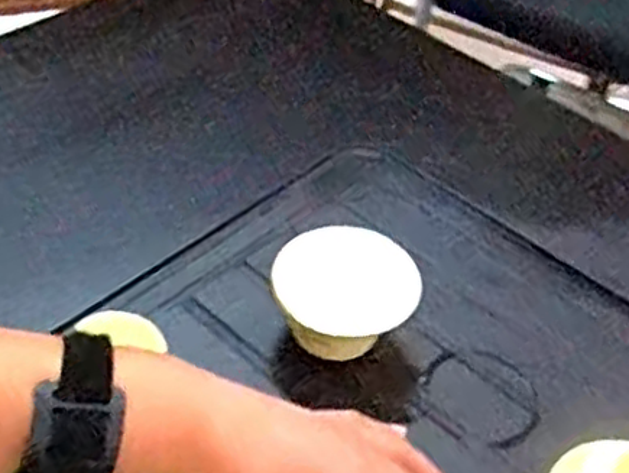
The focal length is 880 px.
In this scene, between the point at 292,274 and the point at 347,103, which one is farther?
the point at 347,103

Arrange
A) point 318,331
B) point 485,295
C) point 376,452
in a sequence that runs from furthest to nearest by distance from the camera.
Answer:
point 485,295
point 318,331
point 376,452

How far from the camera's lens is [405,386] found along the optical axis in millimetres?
570

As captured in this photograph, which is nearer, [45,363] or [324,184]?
[45,363]

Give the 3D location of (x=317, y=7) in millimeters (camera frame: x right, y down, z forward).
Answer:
(3, -205, 785)

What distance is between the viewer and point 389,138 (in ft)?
2.38

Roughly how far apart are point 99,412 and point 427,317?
1.009ft

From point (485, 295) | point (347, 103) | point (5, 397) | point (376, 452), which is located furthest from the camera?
point (347, 103)

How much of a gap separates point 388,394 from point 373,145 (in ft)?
0.76

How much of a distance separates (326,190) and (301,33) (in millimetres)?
167

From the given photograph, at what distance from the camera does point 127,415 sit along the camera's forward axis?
351mm

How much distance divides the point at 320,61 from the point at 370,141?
9.6 cm

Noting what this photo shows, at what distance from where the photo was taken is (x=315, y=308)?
53.5 centimetres

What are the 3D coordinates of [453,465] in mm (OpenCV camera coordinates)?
(83, 136, 531)

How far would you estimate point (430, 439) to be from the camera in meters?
0.54

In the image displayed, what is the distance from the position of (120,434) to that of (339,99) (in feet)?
1.47

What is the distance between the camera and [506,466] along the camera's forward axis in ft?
1.75

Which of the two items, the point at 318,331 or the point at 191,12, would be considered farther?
the point at 191,12

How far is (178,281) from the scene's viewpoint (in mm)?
616

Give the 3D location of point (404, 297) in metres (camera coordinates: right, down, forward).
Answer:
(0.054, 0.037, 0.535)

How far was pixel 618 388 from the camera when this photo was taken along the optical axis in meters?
0.58

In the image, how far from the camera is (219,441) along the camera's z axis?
0.37 metres

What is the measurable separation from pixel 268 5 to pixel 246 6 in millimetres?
20
